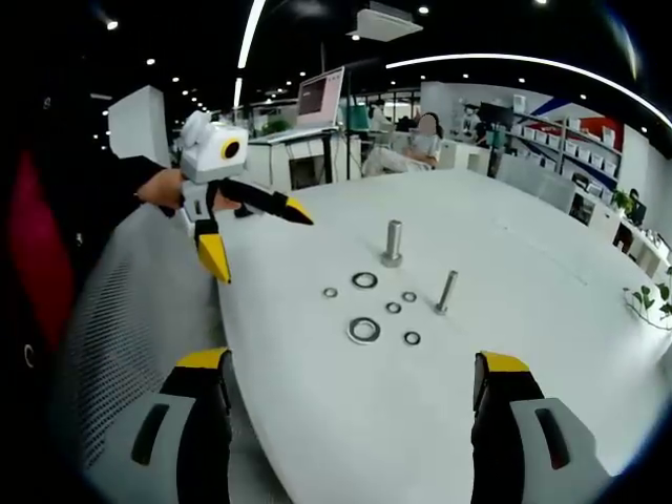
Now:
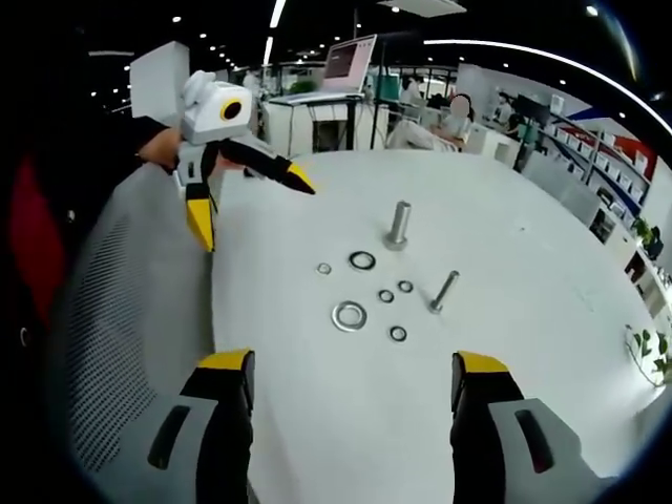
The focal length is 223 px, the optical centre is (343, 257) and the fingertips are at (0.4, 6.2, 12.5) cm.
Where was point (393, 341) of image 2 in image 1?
[409, 345]
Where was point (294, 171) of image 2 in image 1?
[292, 205]
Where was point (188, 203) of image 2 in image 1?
[199, 238]
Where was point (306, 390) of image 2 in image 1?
[335, 403]
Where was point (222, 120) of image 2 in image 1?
[222, 159]
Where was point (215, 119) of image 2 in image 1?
[216, 158]
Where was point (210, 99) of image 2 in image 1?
[210, 139]
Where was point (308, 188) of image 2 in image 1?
[306, 219]
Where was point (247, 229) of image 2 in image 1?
[251, 264]
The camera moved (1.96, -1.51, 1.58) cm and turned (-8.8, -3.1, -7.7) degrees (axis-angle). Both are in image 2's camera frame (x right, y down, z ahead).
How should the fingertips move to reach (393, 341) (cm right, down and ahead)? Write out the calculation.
Match in image 1: (409, 345)
Lens distortion: too large to triangulate
Estimated depth ≈ 20.4 cm
Right of the camera ≈ 4.9 cm
Down from the camera ≈ 8.2 cm
Offset = (right, down, depth) − fingertips = (4.9, 8.2, 20.4) − (0.4, 6.2, 12.5) = (4.5, 2.0, 7.9) cm
Is that point where the fingertips would close? no
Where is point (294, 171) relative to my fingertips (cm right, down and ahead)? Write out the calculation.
Match in image 1: (292, 205)
Lens distortion: too large to triangulate
Estimated depth ≈ 25.6 cm
Right of the camera ≈ -6.1 cm
Down from the camera ≈ -10.5 cm
Offset = (right, down, depth) − fingertips = (-6.1, -10.5, 25.6) − (0.4, 6.2, 12.5) = (-6.5, -16.7, 13.1) cm
Is that point where the fingertips would close? no
